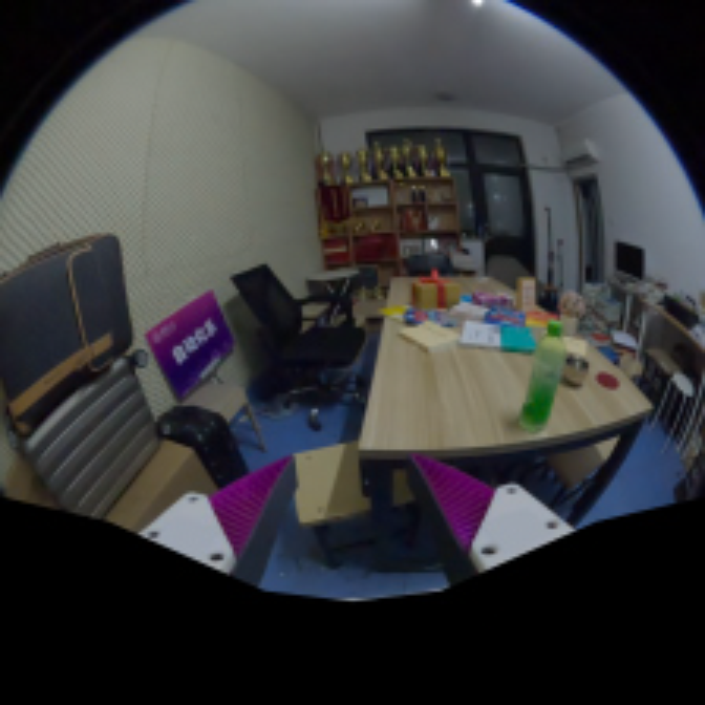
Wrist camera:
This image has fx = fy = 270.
Need the camera-distance difference: the stool at column 328, row 479 minus pixel column 492, row 457. I need it in centimeters. Just the number. Answer: 43.6
Based on this photo, what's the distance between the worktop at column 473, row 398 and the black chair at column 291, row 322? I need it in centimeters. Just the number. Answer: 148.6
How much larger is the depth of pixel column 398, row 190 than that of the green bottle at column 542, row 385? I need it in centimeters. Just the number. Answer: 264.4
Guess how far pixel column 410, row 165 is from the lens. I need it in centimeters. Just the number. Answer: 279.5
distance from camera to pixel column 464, row 539? I need it in centimeters. Just the number. Answer: 7.0
the camera and the worktop at column 473, row 398 less than 44 cm apart? Write 1 for yes and 0 for no. Answer: 0
